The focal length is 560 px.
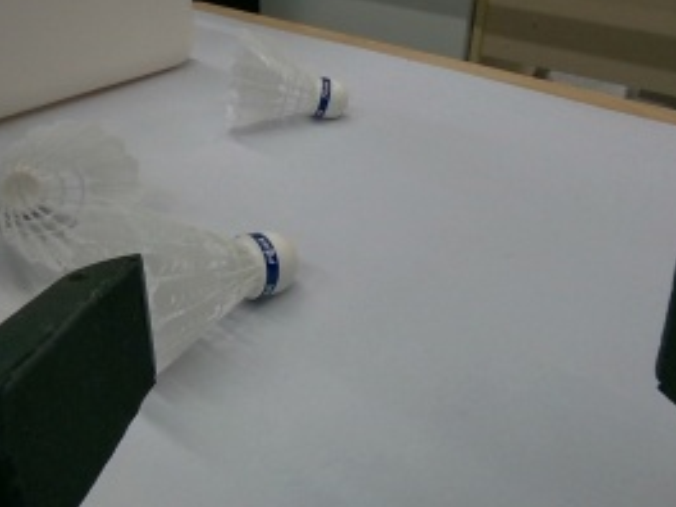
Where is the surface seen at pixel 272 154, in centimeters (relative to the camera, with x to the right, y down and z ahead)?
(-3.9, -6.0, 33.7)

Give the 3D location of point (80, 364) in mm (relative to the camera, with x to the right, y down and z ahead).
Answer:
(-33, 14, 73)

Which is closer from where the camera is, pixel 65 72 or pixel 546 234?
pixel 546 234

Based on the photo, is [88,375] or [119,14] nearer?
[88,375]

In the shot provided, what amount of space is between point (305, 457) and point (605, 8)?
1.437 m

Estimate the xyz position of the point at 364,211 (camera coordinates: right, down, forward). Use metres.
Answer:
(0.014, -0.022, 0.287)

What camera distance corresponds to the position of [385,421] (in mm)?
183

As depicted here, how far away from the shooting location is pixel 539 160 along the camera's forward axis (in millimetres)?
339

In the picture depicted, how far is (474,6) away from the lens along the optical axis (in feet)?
4.758

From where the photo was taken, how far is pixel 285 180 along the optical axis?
0.312 meters

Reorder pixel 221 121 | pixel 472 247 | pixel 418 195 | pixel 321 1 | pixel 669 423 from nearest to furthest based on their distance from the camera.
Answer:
pixel 669 423
pixel 472 247
pixel 418 195
pixel 221 121
pixel 321 1

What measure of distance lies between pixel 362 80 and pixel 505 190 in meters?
0.189

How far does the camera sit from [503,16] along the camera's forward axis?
4.712 ft

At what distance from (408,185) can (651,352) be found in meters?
0.149

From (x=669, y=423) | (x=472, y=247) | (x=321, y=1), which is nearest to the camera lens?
(x=669, y=423)

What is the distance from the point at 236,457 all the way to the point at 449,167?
217 mm

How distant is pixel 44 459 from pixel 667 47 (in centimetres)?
151.0

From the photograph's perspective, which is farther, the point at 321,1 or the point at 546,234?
the point at 321,1

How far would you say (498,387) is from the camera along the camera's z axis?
194 millimetres

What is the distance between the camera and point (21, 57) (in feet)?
1.164

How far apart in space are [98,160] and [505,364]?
0.674 ft

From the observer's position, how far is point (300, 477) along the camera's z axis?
6.53 inches

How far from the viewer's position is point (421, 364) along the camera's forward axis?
0.203 meters
